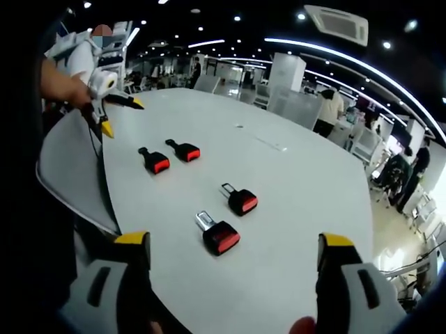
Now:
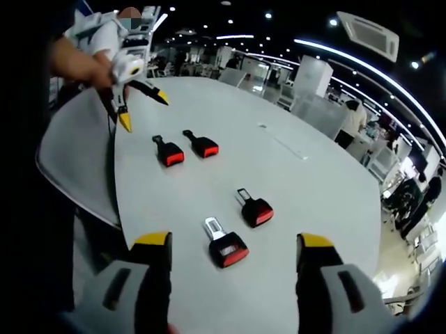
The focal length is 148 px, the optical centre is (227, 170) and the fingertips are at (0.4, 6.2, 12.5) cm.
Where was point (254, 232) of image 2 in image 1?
[243, 220]
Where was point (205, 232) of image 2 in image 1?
[197, 224]
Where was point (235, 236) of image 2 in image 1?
[225, 224]
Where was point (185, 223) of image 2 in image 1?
[177, 219]
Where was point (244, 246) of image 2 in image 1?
[236, 232]
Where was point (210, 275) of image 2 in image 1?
[207, 263]
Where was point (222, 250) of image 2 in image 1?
[216, 238]
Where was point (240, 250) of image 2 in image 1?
[232, 237]
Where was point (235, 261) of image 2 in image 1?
[229, 247]
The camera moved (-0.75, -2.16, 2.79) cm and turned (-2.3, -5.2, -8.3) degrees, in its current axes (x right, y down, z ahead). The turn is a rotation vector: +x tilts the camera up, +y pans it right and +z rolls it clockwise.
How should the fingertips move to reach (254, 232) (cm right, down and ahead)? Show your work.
In image 1: (243, 220)
Lens distortion: too large to triangulate
Depth by eye ≈ 25.0 cm
Right of the camera ≈ 4.9 cm
Down from the camera ≈ 11.5 cm
Offset = (right, down, depth) - fingertips = (4.9, 11.5, 25.0) - (0.4, 6.2, 12.5) = (4.5, 5.3, 12.5) cm
Between the fingers? no
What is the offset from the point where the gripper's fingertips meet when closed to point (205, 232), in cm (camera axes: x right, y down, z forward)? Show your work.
In image 1: (197, 224)
Lens distortion: small
Without the rotation = (197, 224) rotated by (2.3, 5.2, 8.3) degrees = (204, 213)
Shift in y = 213 - 232 = -19 px
Pixels from centre = 213 - 170 = 43 px
Depth = (focal length · move down - pixels from centre · move ahead) / shift = (148 · (-2.16) - 43 · 2.79) / (-19) = (-319.68 - 119.97) / (-19) = -439.65 / (-19) = 23.1 cm
Right of the camera ≈ -3.7 cm
Down from the camera ≈ 10.5 cm
Offset = (right, down, depth) - fingertips = (-3.7, 10.5, 23.1) - (0.4, 6.2, 12.5) = (-4.1, 4.3, 10.6) cm
Between the fingers? no
